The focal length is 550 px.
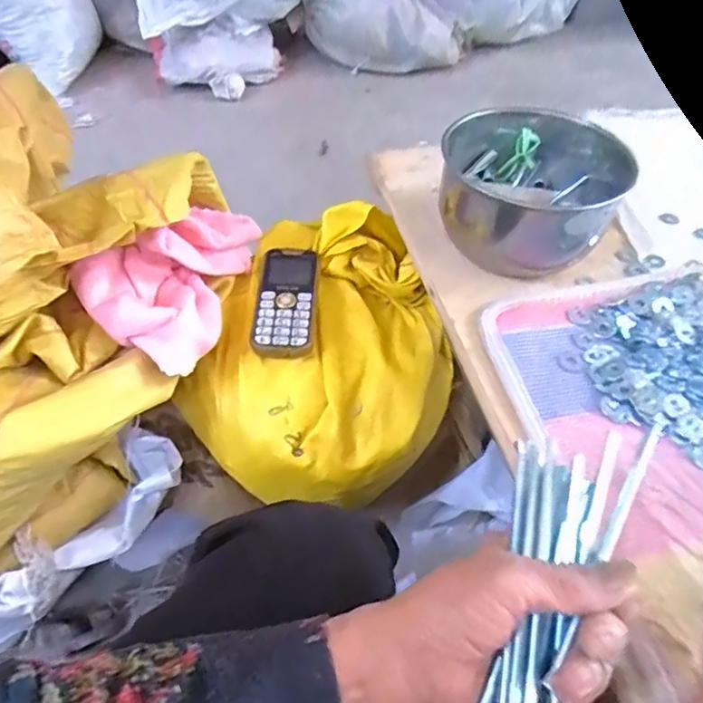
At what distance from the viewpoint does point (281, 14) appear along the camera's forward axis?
208.2 cm

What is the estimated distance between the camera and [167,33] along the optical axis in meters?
1.98

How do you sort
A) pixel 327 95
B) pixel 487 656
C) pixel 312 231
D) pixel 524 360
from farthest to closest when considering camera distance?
pixel 327 95, pixel 312 231, pixel 524 360, pixel 487 656

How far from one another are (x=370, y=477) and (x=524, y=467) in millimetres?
221

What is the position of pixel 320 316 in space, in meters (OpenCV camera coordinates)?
(-0.031, -0.034, 0.540)

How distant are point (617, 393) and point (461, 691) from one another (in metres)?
0.25

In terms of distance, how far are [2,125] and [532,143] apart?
0.47 metres

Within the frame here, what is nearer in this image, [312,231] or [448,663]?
[448,663]

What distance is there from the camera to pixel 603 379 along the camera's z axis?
1.396ft

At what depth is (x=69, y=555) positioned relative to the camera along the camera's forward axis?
1.755 ft

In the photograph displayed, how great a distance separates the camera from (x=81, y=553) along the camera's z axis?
539mm

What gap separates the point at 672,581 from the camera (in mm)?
332

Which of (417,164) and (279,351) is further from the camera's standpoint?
(417,164)

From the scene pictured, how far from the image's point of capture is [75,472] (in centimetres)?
54.4

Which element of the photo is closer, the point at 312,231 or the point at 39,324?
the point at 39,324

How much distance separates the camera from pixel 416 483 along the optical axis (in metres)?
0.61

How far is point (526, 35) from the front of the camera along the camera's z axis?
2.16m

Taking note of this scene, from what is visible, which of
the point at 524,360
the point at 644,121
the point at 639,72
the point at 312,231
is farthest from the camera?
the point at 639,72

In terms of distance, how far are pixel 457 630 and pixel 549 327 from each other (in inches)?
10.89

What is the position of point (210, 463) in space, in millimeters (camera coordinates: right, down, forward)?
(-147, 117, 576)

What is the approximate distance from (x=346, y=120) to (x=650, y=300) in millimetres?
1404

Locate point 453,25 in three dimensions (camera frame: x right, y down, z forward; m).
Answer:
(0.369, -1.181, 1.982)

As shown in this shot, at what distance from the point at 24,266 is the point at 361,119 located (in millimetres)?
1456
